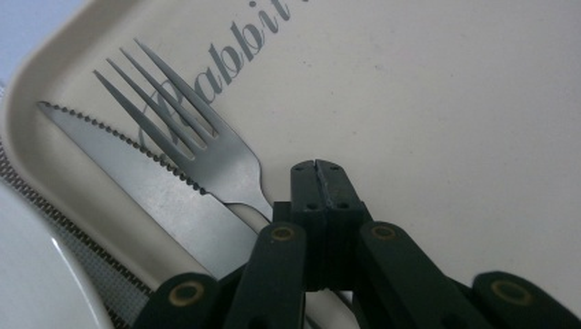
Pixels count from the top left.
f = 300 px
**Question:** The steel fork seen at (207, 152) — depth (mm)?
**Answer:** 115

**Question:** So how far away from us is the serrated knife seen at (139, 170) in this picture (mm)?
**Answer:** 111

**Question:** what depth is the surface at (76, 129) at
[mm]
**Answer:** 112

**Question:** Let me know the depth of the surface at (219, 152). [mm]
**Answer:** 115

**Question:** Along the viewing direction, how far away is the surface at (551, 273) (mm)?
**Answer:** 114

